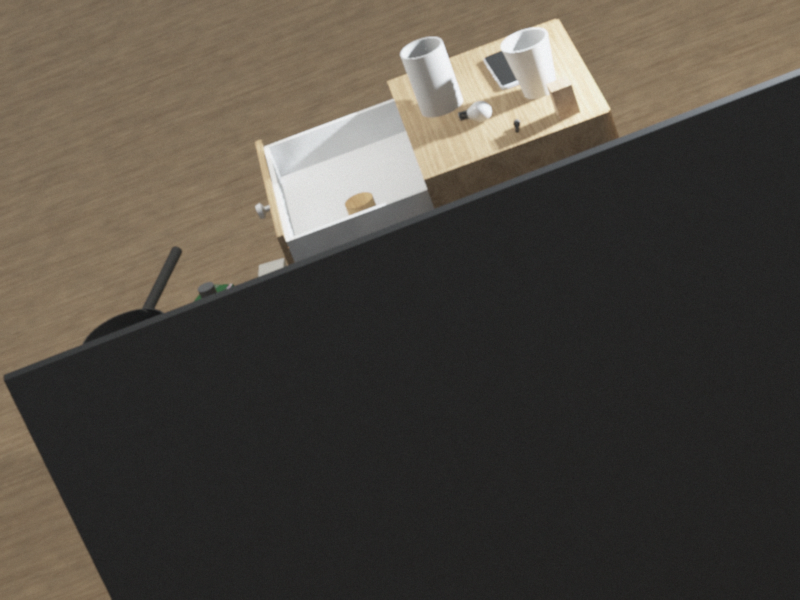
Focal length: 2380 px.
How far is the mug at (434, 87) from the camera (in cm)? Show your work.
Actual span ≈ 13.5 cm
Endpoints: (418, 40), (444, 114)
Span in pixels = √((444 − 418)² + (114 − 40)²) = 78 px
Depth = focal length × actual span ÷ span in pixels = 2380 × 13.5 ÷ 78 = 411.9 cm
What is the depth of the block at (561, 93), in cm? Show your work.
Actual span ≈ 6.4 cm
Endpoints: (557, 79), (569, 116)
Span in pixels = √((569 − 557)² + (116 − 79)²) = 39 px
Depth = focal length × actual span ÷ span in pixels = 2380 × 6.4 ÷ 39 = 390.6 cm
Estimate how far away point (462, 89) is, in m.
4.102
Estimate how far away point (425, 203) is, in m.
3.902
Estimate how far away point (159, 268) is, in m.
6.292
